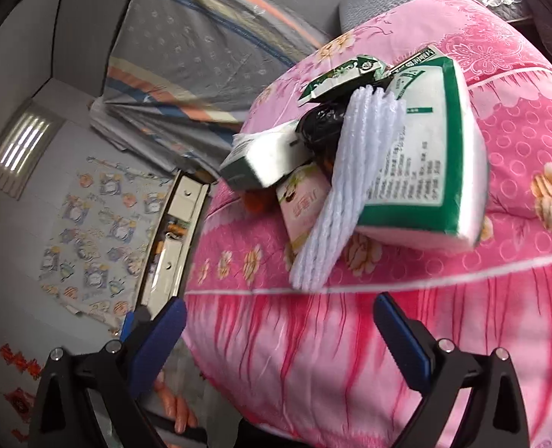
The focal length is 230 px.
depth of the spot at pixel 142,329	75 mm.
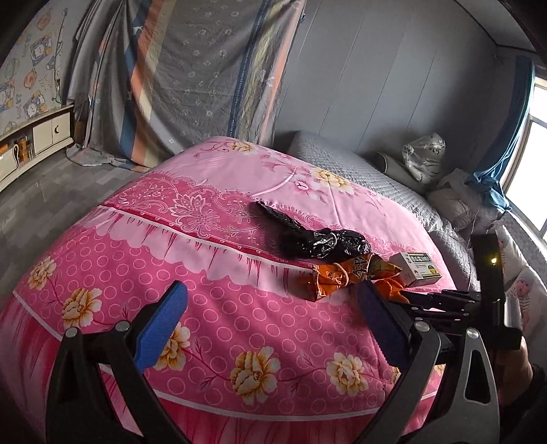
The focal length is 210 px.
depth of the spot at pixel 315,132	1759 mm.
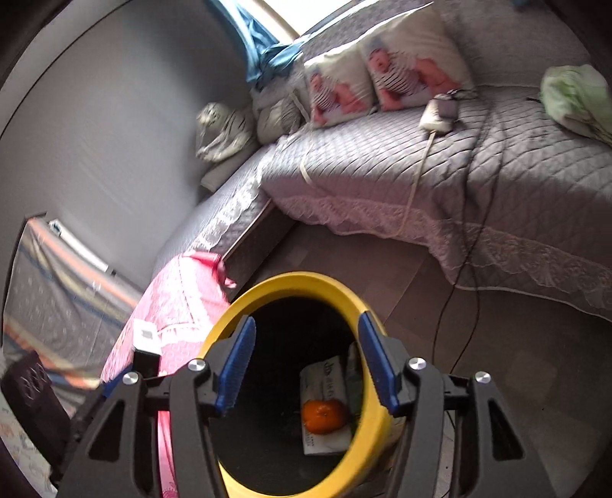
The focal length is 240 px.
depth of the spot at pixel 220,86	1639 mm.
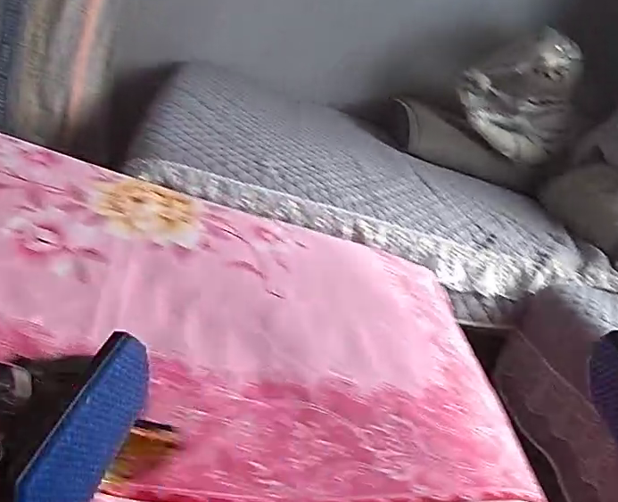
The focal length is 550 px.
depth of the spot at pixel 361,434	386 mm.
